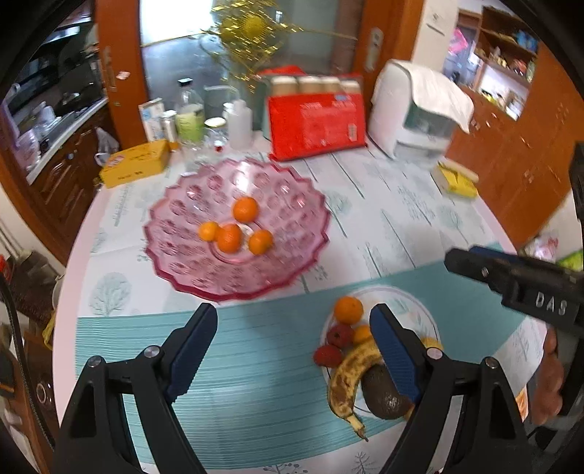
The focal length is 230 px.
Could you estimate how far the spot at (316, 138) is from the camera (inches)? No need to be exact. 19
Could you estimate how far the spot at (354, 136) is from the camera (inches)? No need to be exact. 21
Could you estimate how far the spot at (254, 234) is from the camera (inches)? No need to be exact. 13
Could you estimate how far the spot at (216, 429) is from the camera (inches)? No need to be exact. 8
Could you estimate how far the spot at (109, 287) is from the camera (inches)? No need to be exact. 11
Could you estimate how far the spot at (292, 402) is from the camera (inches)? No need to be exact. 9
